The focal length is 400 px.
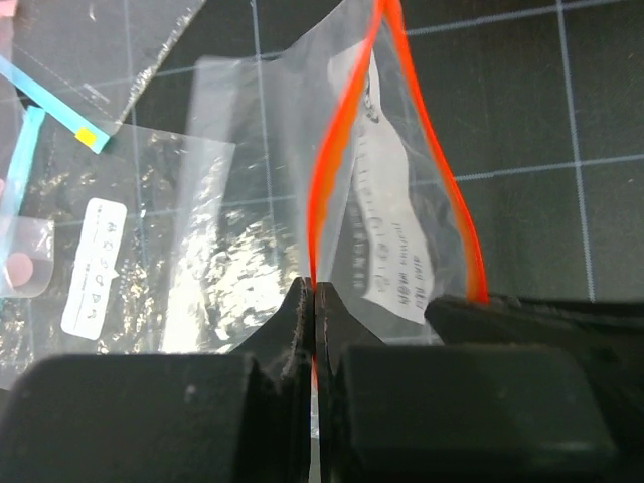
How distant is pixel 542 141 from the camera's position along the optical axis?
0.266m

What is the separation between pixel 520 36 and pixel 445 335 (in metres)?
0.224

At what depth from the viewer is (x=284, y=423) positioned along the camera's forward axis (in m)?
0.053

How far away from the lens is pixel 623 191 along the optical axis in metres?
0.258

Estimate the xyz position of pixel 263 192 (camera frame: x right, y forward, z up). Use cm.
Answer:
(-4.4, 29.1, 3.7)

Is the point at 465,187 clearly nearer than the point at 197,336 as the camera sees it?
Yes

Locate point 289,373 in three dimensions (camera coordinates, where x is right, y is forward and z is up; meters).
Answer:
(-0.006, 0.069, -0.023)

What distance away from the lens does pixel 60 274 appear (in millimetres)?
310

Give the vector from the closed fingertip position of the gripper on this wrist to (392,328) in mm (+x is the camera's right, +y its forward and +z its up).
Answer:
(52, 127, -41)

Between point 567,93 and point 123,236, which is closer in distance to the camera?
point 567,93

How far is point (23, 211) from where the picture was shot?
1.021 feet

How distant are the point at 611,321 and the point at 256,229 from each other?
22.6cm

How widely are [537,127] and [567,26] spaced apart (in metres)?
0.071

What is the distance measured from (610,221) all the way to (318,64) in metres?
0.227

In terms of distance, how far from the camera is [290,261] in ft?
0.944

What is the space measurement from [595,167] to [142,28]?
0.346m

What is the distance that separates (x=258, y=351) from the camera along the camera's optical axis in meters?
0.085

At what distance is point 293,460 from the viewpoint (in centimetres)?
7.0

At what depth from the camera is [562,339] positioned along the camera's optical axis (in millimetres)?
112

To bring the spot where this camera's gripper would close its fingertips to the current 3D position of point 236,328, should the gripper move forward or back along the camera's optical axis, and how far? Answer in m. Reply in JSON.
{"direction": "forward", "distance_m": 0.143}

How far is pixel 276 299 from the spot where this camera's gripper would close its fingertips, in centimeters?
14.5

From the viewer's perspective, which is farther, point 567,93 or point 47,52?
point 47,52

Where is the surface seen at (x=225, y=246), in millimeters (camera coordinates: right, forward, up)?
(-72, 294, -2)

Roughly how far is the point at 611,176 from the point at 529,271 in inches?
3.22

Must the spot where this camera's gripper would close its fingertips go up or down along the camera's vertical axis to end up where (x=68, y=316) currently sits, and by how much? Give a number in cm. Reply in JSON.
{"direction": "down", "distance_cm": 3.9}
